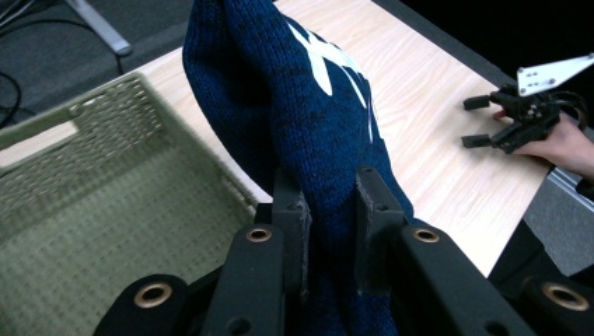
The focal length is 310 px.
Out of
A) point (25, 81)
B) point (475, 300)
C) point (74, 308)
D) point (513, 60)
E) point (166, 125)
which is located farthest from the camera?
point (25, 81)

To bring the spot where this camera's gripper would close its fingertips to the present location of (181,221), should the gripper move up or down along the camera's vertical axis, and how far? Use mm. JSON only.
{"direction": "down", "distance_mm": 61}

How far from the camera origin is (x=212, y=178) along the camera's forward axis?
15.36 inches

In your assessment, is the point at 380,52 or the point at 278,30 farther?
the point at 380,52

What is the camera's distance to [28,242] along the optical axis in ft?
1.15

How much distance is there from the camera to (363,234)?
8.2 cm

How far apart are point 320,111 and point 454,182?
18.21 inches

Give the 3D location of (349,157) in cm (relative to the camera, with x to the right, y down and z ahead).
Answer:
(1.7, -0.3, 9.8)

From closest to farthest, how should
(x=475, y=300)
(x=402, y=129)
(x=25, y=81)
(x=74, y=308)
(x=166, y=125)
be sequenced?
(x=475, y=300) → (x=74, y=308) → (x=166, y=125) → (x=402, y=129) → (x=25, y=81)

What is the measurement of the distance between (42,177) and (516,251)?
723 mm

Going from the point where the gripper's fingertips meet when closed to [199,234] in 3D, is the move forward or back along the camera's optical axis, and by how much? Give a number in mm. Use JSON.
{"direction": "forward", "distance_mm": 269}

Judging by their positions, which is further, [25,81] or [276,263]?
[25,81]

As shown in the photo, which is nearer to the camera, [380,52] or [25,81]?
[380,52]

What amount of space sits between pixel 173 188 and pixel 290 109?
360mm

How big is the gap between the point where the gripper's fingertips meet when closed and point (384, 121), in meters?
0.44

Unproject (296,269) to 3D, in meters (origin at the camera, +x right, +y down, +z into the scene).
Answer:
(0.000, 0.027, 0.080)

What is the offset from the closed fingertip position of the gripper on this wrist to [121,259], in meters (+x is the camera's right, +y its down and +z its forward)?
(-0.217, 0.100, 0.242)

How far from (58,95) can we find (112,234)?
1227 mm

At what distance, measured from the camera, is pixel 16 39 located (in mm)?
1356

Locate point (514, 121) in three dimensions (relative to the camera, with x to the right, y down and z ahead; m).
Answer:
(0.340, -0.074, 0.471)

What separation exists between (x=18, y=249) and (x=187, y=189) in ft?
0.63

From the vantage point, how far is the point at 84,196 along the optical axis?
38.5cm

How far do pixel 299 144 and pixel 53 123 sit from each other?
347 millimetres

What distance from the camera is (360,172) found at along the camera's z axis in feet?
0.32

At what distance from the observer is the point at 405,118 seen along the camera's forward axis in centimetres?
53.2

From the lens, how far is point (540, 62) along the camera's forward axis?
813 millimetres

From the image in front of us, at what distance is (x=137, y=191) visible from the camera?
15.66 inches
